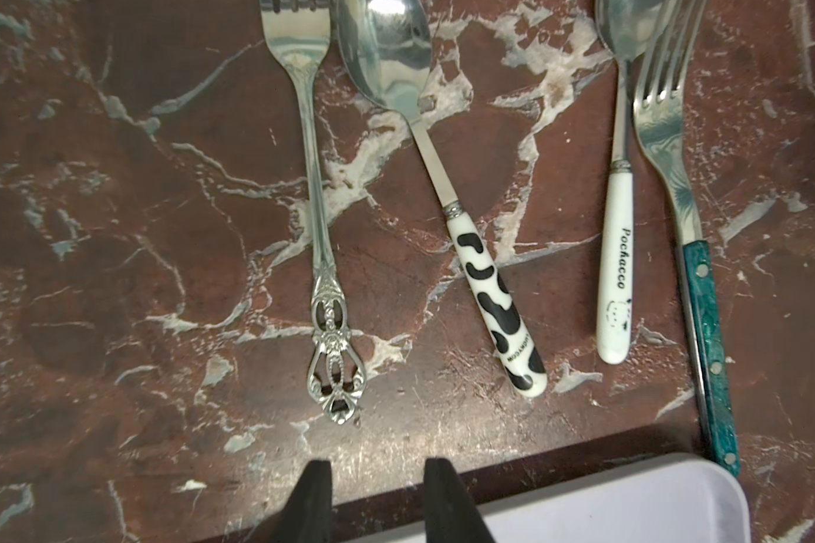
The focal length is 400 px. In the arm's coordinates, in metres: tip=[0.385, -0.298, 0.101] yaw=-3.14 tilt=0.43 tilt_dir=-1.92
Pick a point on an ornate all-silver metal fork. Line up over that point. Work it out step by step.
Ornate all-silver metal fork: pixel (293, 9)
Going straight down, the gripper lands at: (349, 363)
Error right in the picture ~ -0.022 m
Error up in the picture ~ 0.136 m
Picture right, in the arm's axes = (cos(yaw), sin(yaw)) = (cos(-3.14), sin(-3.14)) = (-1.000, -0.002)
Picture up, in the arm's axes = (-sin(yaw), cos(yaw)) = (0.002, -1.000)
Move = error right * picture right + error up * picture up = -0.022 * (-1.000, -0.002) + 0.136 * (0.002, -1.000) = (0.022, -0.136) m
Goal = tip + move = (0.385, -0.298) + (0.022, -0.136) = (0.407, -0.434) m
Distance to move = sqrt(0.022**2 + (-0.136)**2) = 0.138 m
Lined up before the move (within 0.02 m)? 0.138 >= 0.02, so no
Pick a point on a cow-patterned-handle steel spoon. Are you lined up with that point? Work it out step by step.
Cow-patterned-handle steel spoon: pixel (383, 24)
Going straight down, the gripper lands at: (349, 363)
Error right in the picture ~ 0.011 m
Error up in the picture ~ 0.125 m
Picture right, in the arm's axes = (cos(yaw), sin(yaw)) = (cos(-3.14), sin(-3.14)) = (-1.000, -0.002)
Picture up, in the arm's axes = (-sin(yaw), cos(yaw)) = (0.002, -1.000)
Move = error right * picture right + error up * picture up = 0.011 * (-1.000, -0.002) + 0.125 * (0.002, -1.000) = (-0.011, -0.125) m
Goal = tip + move = (0.385, -0.298) + (-0.011, -0.125) = (0.374, -0.423) m
Distance to move = sqrt((-0.011)**2 + (-0.125)**2) = 0.125 m
Lined up (within 0.02 m)? 0.125 >= 0.02, so no
